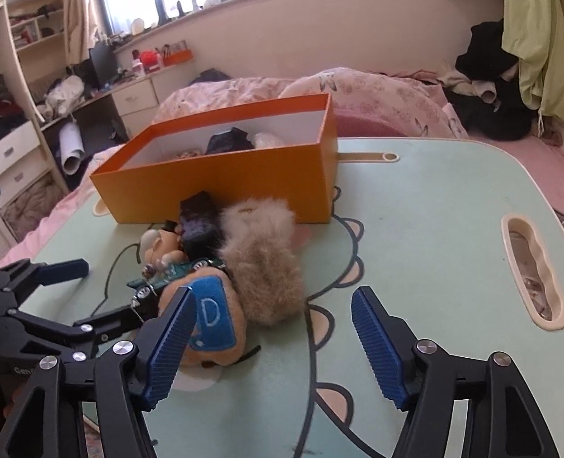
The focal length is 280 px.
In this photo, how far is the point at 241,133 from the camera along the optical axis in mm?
288

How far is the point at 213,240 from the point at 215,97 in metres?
0.967

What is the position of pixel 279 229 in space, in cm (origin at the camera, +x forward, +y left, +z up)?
(16.4, 0.1, 0.0)

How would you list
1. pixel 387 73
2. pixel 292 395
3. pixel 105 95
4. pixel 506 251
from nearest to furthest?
pixel 292 395, pixel 506 251, pixel 387 73, pixel 105 95

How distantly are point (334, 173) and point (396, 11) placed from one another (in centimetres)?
128.8

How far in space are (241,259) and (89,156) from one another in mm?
1838

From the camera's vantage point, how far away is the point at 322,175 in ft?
0.632

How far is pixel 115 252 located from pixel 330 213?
0.700ft

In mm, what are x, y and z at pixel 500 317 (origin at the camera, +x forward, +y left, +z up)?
(127, -135, -56)

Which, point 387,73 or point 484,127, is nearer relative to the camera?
point 484,127

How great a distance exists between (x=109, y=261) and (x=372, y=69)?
141.5 cm

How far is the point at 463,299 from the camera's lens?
0.475ft

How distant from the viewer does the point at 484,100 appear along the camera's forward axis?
828 mm

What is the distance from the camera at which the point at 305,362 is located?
141 mm

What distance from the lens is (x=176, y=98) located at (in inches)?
42.12

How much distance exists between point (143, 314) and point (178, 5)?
1.892 m

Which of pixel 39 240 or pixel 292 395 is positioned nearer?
pixel 292 395

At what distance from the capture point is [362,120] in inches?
14.10

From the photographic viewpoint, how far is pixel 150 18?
1.363 metres

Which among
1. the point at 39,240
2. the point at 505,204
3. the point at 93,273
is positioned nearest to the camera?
the point at 505,204

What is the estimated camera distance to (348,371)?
5.20 inches

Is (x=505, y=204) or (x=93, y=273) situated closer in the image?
(x=505, y=204)

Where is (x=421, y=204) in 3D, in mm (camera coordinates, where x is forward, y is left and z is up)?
(217, -120, 20)
